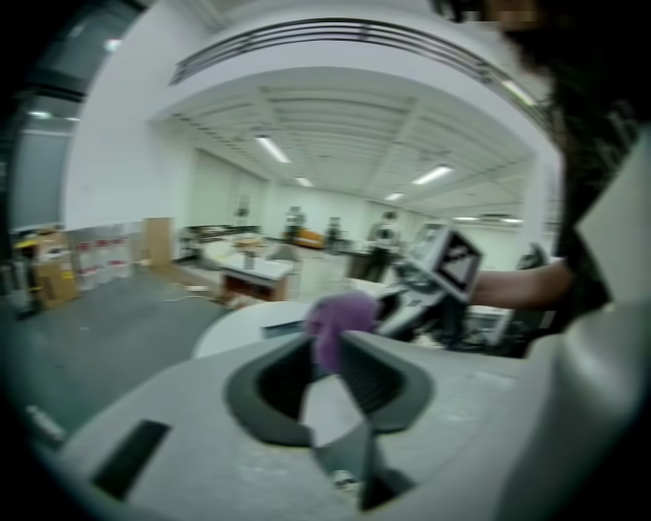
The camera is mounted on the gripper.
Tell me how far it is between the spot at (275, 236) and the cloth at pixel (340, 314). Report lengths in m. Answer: 5.81
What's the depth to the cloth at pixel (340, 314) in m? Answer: 0.16
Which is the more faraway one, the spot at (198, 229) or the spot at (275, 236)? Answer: spot at (275, 236)
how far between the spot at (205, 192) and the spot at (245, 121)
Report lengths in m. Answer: 2.09
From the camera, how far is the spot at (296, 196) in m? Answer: 5.22
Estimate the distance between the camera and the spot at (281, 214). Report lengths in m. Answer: 5.42
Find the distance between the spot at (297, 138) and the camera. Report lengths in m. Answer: 2.68
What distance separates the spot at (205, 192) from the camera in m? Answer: 3.14
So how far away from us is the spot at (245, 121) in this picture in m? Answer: 2.05
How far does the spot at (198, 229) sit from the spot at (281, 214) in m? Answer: 2.88
